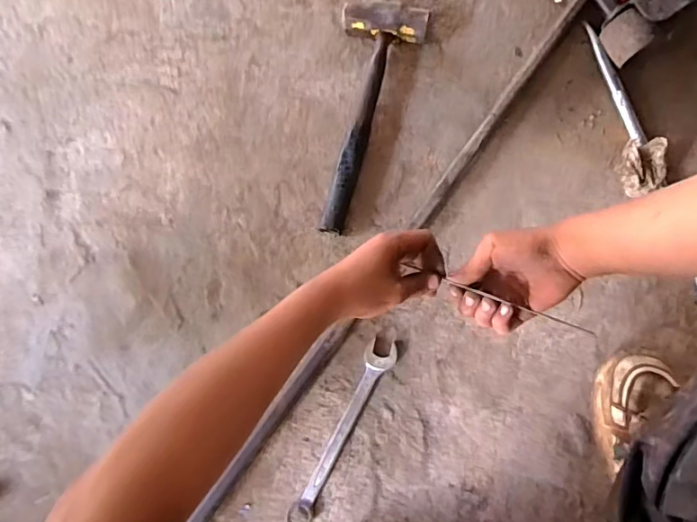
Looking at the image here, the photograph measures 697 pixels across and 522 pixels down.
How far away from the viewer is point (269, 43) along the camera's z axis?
2.350 feet

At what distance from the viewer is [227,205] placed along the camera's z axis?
2.293 ft

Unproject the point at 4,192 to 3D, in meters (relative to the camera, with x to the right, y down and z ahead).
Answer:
(-0.466, -0.094, 0.743)

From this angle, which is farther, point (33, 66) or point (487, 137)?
point (33, 66)

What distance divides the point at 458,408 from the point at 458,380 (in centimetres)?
3.4

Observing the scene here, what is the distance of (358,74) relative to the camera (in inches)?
27.16

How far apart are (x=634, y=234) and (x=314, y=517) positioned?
0.50m

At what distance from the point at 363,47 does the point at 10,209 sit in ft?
1.74

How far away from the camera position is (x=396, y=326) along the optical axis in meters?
0.64

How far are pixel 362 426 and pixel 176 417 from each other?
351 mm

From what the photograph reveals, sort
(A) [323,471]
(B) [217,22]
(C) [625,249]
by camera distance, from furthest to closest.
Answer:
1. (B) [217,22]
2. (A) [323,471]
3. (C) [625,249]

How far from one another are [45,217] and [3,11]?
1.060 ft

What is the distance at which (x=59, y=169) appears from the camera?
73.7 cm

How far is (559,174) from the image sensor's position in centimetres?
62.9

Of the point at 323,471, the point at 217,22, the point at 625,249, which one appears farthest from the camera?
the point at 217,22

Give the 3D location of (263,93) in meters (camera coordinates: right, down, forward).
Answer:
(-0.113, -0.229, 0.707)

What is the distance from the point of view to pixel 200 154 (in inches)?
27.97

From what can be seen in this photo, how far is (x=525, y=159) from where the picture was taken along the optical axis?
0.64m

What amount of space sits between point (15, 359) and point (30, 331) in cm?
4.0

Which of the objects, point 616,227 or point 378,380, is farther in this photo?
point 378,380

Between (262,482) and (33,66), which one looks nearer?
(262,482)

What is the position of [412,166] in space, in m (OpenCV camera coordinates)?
(0.086, -0.125, 0.666)

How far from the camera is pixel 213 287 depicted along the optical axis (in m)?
0.69
